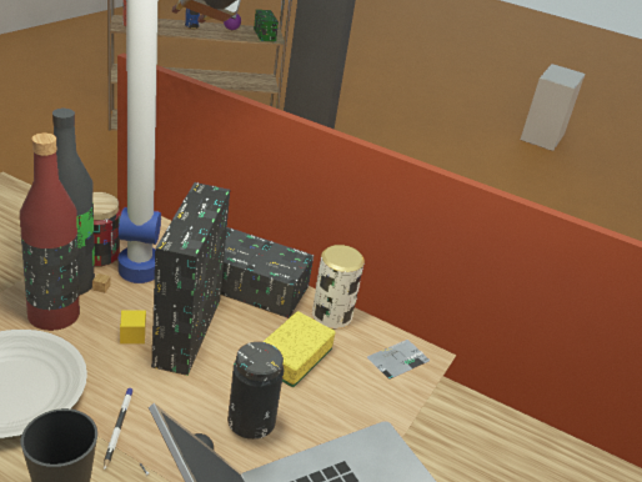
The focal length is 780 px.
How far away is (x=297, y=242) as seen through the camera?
1.672 meters

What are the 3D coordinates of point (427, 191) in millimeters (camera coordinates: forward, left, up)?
(1463, -200, 93)

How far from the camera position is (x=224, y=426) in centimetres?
105.2

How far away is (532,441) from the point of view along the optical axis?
1112 mm

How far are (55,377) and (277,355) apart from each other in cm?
32.0

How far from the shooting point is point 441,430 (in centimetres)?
110.5

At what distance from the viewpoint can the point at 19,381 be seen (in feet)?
3.471

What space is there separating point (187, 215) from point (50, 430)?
1.078ft

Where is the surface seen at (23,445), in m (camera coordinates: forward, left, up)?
(0.856, 0.326, -0.223)

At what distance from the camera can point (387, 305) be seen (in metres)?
1.633

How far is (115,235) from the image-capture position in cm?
126.9

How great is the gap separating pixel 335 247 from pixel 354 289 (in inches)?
2.76

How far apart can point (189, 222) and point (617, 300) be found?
0.782 m

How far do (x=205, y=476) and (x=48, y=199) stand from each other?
17.80 inches

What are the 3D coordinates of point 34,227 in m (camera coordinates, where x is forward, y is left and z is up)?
(1.048, 0.388, 0.018)

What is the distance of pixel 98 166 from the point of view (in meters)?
2.740

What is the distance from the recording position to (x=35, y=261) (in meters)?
1.080
